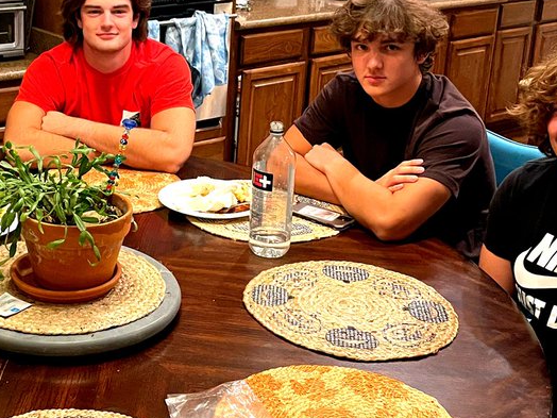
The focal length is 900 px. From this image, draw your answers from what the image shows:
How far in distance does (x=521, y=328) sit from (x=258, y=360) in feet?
1.53

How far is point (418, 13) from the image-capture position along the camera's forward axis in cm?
202

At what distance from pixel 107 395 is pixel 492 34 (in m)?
4.32

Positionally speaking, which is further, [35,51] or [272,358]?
[35,51]

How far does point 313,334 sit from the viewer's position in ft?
4.85

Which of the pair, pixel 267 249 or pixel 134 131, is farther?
pixel 134 131

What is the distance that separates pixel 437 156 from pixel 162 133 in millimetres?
673

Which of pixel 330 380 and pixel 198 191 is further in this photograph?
pixel 198 191

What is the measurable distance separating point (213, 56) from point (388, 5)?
1817mm

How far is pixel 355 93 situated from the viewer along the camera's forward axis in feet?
7.31

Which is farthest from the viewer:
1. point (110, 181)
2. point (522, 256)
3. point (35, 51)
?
point (35, 51)

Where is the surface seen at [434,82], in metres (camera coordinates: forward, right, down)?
(2.16, 0.36, -0.30)

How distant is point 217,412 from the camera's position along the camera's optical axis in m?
1.22

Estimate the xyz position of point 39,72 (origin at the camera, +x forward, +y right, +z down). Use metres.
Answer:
(2.37, -0.65, -0.37)

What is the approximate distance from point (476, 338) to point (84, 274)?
25.0 inches

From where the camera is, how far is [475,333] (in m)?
1.54

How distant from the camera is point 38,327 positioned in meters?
1.35

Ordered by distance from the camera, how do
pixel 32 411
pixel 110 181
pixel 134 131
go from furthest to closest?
pixel 134 131
pixel 110 181
pixel 32 411

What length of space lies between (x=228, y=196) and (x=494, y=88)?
148 inches

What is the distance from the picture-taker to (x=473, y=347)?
59.1 inches

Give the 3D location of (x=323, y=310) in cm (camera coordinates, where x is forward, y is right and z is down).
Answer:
(156, 7, 17)

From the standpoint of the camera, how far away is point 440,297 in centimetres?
165

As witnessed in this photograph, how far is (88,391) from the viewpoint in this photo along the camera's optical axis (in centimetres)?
126
